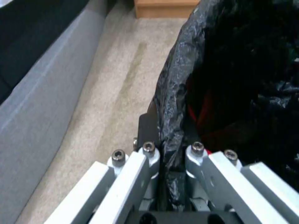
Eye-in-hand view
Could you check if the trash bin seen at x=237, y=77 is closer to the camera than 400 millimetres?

yes

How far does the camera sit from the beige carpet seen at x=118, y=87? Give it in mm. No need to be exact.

614 millimetres

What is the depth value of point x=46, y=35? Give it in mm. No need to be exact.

459 millimetres

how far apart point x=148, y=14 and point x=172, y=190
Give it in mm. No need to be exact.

922 millimetres

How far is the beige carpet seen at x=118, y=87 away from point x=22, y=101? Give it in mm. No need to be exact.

311 millimetres

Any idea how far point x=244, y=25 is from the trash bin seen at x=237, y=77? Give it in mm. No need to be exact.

49 millimetres

